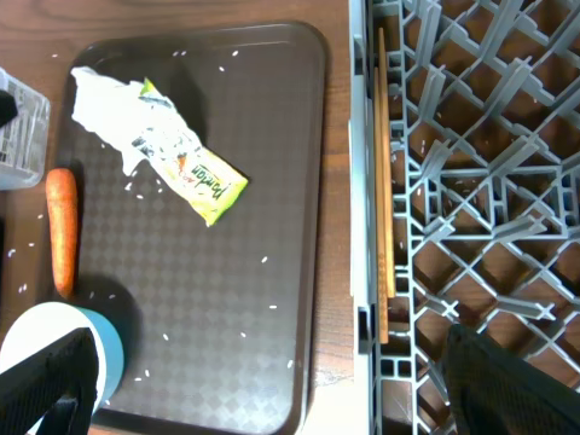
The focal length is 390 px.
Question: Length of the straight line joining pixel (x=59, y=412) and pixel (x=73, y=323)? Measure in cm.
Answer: Somewhere around 31.8 cm.

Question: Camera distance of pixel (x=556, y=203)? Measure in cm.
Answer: 31.4 cm or so.

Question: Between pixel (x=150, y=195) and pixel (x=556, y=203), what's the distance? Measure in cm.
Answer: I'd say 36.6 cm.

